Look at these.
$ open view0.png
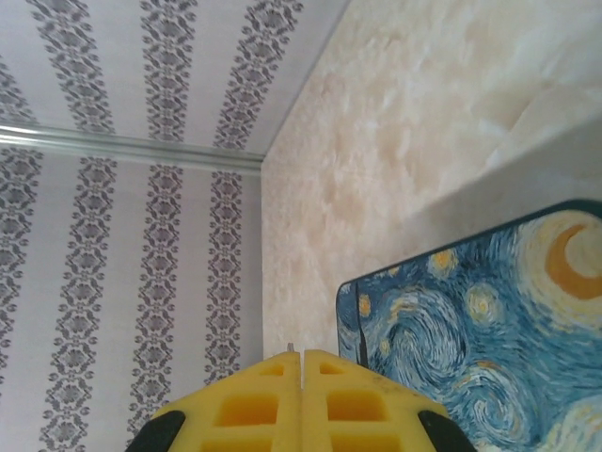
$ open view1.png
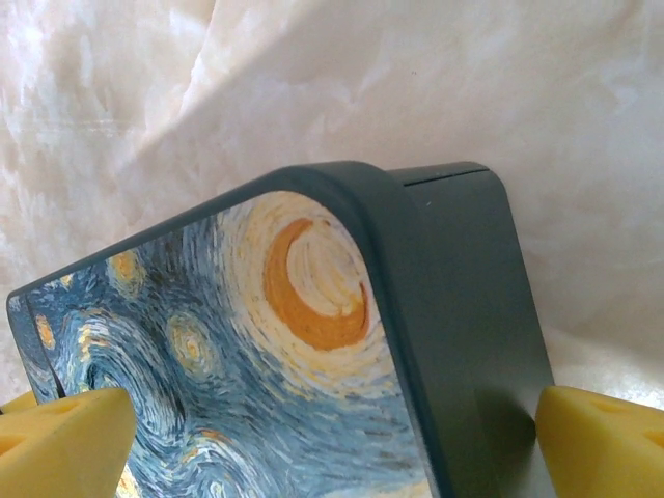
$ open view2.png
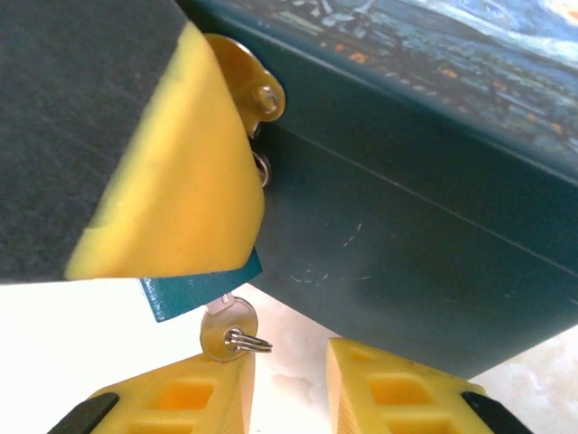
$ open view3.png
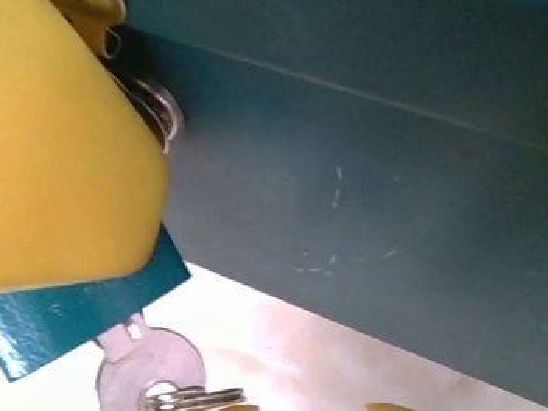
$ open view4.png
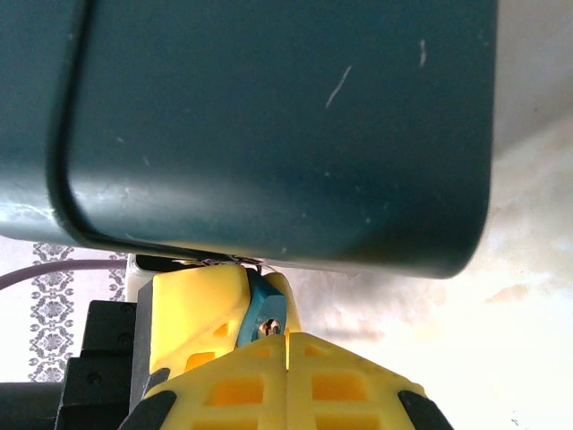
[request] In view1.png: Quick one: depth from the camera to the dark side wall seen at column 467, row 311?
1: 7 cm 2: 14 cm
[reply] 1
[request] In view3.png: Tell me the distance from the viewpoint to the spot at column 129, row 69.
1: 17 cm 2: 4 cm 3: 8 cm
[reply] 3
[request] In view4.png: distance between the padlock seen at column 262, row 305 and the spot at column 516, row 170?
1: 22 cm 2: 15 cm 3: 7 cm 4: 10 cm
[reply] 4
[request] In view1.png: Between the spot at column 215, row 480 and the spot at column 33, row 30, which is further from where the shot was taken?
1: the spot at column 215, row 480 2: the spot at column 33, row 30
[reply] 2
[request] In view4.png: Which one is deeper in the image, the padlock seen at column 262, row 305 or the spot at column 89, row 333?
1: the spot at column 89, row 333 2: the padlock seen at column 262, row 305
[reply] 1
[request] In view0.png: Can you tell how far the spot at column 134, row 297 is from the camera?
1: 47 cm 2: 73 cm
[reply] 2
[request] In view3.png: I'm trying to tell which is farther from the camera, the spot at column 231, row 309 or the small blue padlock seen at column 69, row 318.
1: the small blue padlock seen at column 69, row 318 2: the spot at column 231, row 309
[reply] 2
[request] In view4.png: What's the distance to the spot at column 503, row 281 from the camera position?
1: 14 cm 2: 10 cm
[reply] 1
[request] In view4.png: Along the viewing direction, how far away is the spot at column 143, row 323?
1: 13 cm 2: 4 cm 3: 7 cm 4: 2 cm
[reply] 1
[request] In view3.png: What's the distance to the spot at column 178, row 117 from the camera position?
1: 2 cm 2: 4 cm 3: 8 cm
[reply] 3
